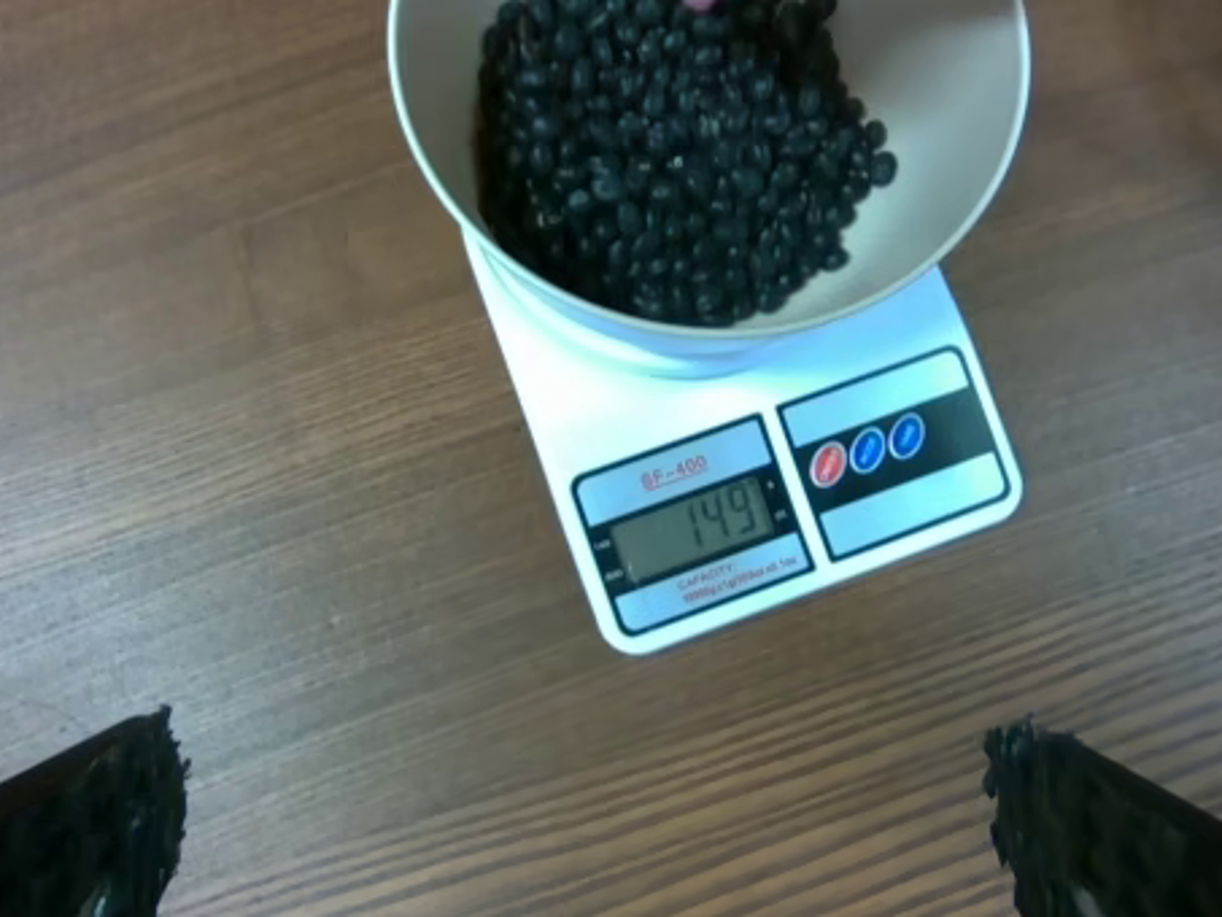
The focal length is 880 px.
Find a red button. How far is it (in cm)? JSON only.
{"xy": [832, 457], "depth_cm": 29.3}
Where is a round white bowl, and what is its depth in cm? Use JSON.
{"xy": [926, 28], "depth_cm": 26.2}
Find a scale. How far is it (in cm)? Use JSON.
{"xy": [778, 470], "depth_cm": 29.2}
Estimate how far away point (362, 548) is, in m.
0.30
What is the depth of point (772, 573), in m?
0.29
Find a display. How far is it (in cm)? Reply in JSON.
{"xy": [675, 538], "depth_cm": 28.8}
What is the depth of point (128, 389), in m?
0.31
